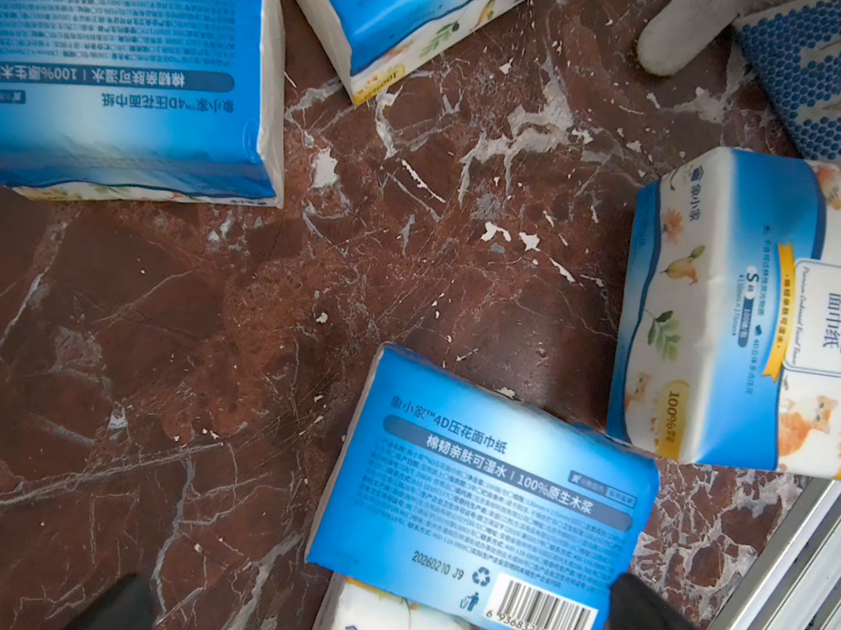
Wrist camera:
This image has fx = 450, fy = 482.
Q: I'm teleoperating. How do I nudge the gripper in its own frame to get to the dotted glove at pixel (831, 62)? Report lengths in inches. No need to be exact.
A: right 10 in, up 4 in, forward 9 in
